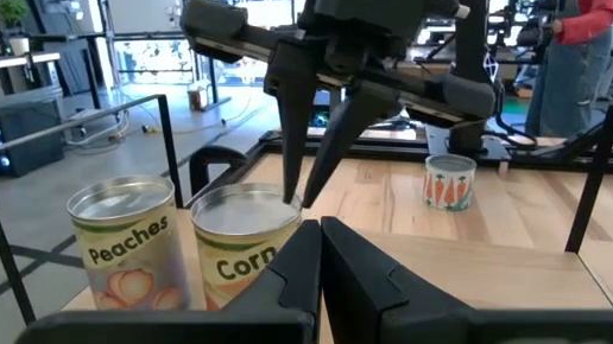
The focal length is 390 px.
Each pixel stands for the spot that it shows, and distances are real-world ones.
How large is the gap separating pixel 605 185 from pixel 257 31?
2.003 ft

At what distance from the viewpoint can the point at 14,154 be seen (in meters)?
2.742

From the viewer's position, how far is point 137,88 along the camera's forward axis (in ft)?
13.688

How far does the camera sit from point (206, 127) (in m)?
3.355

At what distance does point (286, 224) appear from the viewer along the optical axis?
22.1 centimetres

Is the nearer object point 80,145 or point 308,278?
point 308,278

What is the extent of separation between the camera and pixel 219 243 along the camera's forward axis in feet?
0.692

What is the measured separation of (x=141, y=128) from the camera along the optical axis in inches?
143.36

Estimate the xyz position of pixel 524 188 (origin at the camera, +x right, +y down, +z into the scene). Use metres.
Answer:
(0.323, 0.024, 0.591)

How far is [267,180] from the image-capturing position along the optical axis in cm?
61.5

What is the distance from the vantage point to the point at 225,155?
636mm

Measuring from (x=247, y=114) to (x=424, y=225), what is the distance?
340.3 cm

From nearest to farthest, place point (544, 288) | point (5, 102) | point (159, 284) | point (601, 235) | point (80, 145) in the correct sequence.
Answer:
1. point (159, 284)
2. point (544, 288)
3. point (601, 235)
4. point (5, 102)
5. point (80, 145)

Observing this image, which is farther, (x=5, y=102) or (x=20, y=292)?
(x=5, y=102)

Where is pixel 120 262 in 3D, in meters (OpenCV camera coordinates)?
(-0.118, 0.057, 0.235)

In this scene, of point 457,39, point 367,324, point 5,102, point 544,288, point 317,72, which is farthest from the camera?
point 5,102

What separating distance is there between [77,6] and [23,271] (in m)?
3.471

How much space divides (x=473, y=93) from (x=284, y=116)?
4.27 inches

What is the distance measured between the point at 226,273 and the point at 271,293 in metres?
0.163

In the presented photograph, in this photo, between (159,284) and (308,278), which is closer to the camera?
(308,278)

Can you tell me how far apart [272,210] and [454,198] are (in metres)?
0.354

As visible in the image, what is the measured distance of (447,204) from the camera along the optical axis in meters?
0.522

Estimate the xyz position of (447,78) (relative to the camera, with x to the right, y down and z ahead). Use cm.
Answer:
(8.0, -5.3, 22.4)
